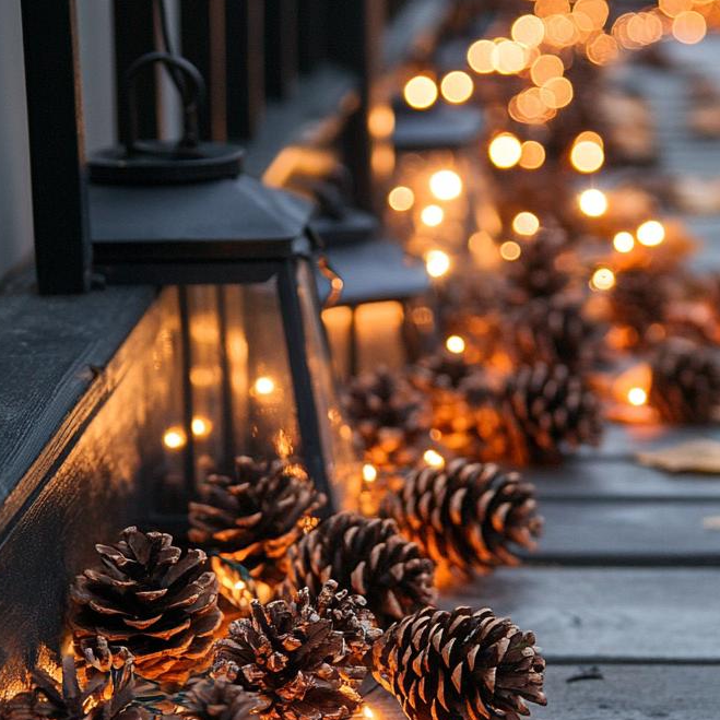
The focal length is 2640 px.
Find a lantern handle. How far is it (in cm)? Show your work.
Pixel: (186, 91)
Endpoints: (169, 52), (175, 148)
Apparent span = √((175 - 169)² + (148 - 52)²) = 96 px
Actual span ≈ 4.4 cm
Depth = focal length × actual span / apparent span = 2640 × 4.4 / 96 = 121.0 cm
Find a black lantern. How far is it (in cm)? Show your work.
Pixel: (225, 295)
Endpoints: (128, 70), (331, 502)
Apparent span = √((331 - 128)² + (502 - 70)²) = 477 px
Actual span ≈ 21.5 cm
Depth = focal length × actual span / apparent span = 2640 × 21.5 / 477 = 119.0 cm
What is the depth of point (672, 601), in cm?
123.3
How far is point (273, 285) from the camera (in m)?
1.18
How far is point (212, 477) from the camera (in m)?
1.16
